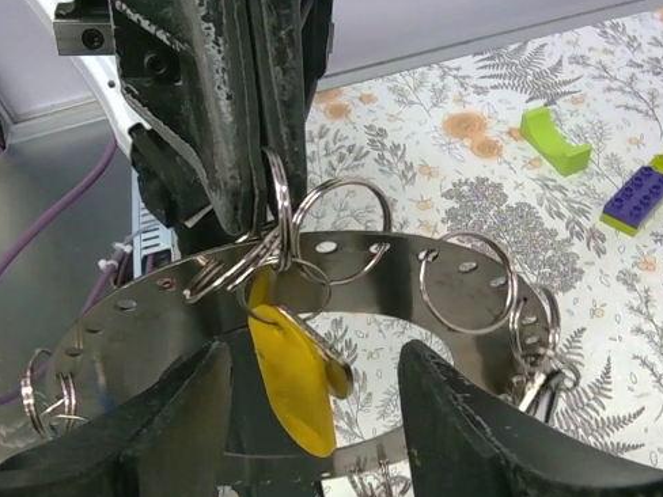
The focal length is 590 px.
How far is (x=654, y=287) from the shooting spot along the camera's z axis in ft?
1.556

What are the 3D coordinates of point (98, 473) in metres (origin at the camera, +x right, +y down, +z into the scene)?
(-0.027, 0.026, 0.066)

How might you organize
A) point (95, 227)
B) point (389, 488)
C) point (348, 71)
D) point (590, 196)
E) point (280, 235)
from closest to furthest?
1. point (280, 235)
2. point (389, 488)
3. point (590, 196)
4. point (95, 227)
5. point (348, 71)

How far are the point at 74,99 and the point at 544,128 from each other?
0.564 meters

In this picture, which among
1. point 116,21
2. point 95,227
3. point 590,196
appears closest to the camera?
point 116,21

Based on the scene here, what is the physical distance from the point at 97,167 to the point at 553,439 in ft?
2.147

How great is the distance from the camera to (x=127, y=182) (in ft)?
2.090

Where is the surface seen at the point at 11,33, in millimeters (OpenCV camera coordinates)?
(-367, -247, 673)

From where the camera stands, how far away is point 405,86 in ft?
2.246

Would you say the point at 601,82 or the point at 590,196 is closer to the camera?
the point at 590,196

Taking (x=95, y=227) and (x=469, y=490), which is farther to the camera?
(x=95, y=227)

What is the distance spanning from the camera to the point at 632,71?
0.651 metres

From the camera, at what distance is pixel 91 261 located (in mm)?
567

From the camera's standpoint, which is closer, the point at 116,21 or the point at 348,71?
the point at 116,21

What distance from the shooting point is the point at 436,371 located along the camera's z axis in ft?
0.383

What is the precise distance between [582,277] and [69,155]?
565mm

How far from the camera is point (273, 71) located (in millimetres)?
113

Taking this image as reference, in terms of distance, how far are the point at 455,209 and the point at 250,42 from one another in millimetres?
458

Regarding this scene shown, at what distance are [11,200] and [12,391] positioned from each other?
265 mm

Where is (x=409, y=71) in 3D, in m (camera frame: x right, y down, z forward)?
(0.091, -0.206, 0.701)

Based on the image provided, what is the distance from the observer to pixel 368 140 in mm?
633

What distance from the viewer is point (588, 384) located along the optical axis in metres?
0.427

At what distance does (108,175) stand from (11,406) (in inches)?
10.92
